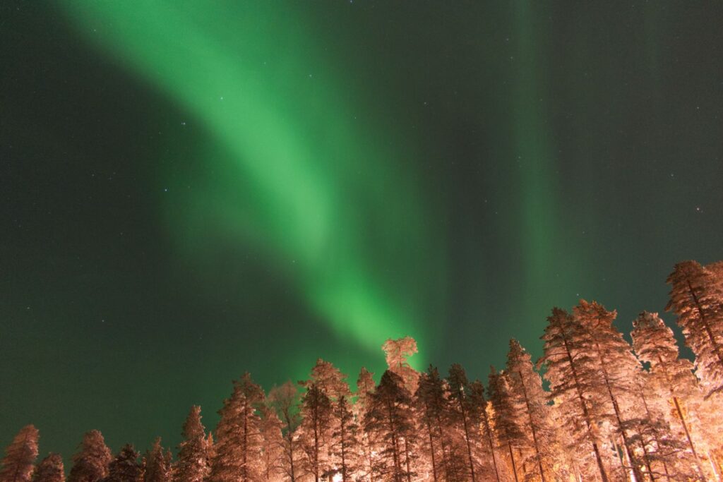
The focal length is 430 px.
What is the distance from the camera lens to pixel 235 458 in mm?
37625

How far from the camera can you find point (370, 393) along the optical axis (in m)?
40.2

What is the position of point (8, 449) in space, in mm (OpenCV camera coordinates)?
(-46273, 27366, 56438)

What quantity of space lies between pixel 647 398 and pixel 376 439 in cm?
2218

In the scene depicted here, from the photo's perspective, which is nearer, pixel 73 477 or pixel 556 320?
pixel 556 320

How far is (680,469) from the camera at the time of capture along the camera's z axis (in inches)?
1211

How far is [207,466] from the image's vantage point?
44.3 meters

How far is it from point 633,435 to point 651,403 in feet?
24.7

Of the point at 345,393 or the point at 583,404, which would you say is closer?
the point at 583,404

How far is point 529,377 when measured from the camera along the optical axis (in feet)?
132

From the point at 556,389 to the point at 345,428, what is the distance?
18.4 m

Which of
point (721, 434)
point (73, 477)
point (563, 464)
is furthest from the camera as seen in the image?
point (73, 477)

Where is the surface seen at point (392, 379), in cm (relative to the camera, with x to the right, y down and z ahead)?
(282, 1271, 3959)

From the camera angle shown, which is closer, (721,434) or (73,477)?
(721,434)

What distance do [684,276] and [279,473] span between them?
3686 centimetres

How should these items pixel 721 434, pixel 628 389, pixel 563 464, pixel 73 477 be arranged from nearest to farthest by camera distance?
pixel 628 389
pixel 721 434
pixel 563 464
pixel 73 477

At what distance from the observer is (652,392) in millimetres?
34500

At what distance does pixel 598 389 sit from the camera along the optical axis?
1204 inches

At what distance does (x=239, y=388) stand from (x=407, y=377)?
20907 millimetres

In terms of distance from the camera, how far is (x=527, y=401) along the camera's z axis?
39031 mm

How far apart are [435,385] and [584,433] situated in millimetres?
13267

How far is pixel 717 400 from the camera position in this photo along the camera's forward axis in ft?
102

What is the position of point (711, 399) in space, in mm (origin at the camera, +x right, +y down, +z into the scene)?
(25201, 11392, 31047)
